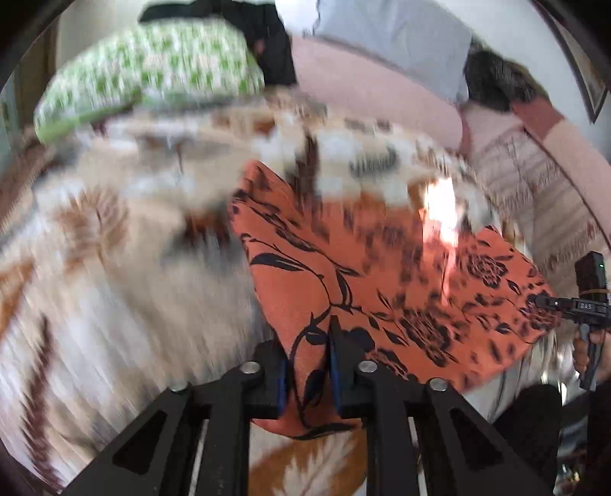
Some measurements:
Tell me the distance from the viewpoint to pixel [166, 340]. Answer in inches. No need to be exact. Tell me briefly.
The camera is 6in from pixel [166, 340].
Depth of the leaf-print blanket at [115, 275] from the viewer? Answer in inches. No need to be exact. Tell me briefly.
Close to 6in.
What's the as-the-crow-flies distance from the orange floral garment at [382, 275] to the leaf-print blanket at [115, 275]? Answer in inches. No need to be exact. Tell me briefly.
Estimated: 10in.
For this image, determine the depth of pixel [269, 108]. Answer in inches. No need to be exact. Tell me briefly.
The depth is 17in.
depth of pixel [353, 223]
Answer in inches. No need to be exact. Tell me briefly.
It's roughly 11in from the lens.
